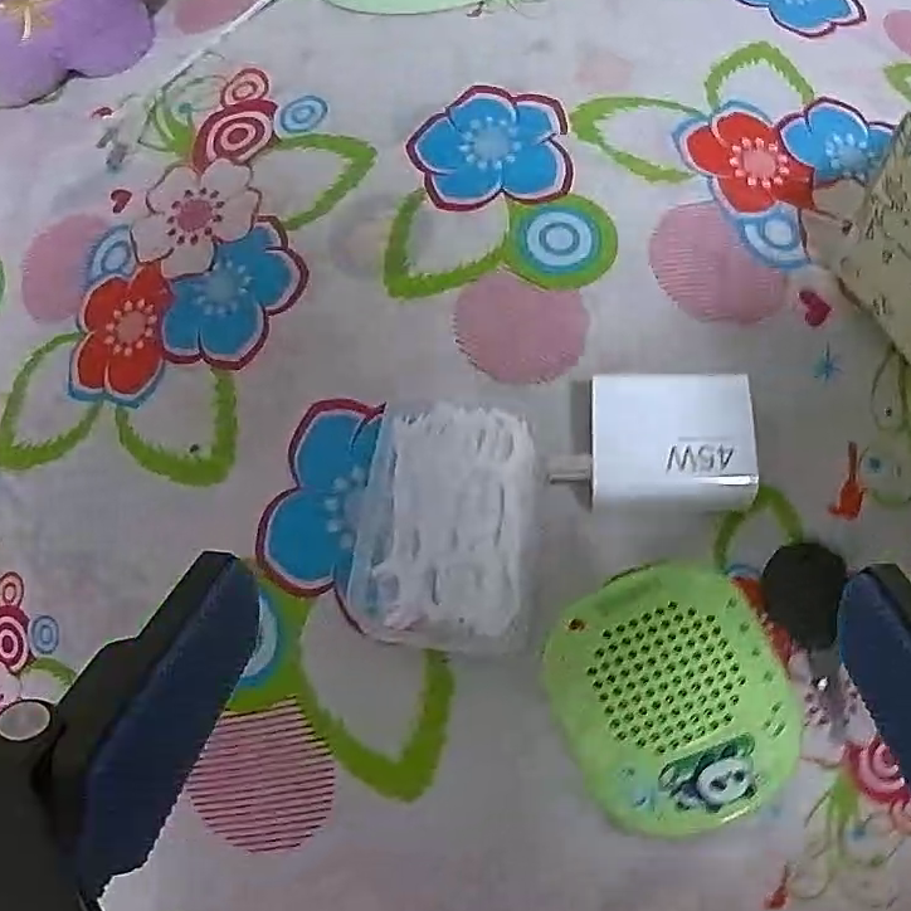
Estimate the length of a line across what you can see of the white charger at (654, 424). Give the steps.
Actual size: about 4.5 cm
Edge pixels: (654, 375), (654, 505)
Size in the image = 505 - 375 = 130 px
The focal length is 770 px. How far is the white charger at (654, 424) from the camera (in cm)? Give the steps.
Depth = focal length * actual size / size in the image = 770 * 4.5 / 130 = 26.7 cm
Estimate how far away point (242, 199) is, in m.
0.35
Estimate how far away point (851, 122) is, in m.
0.36
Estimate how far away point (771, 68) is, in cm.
38.4
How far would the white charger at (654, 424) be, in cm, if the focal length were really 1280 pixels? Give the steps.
Depth = focal length * actual size / size in the image = 1280 * 4.5 / 130 = 44.3 cm
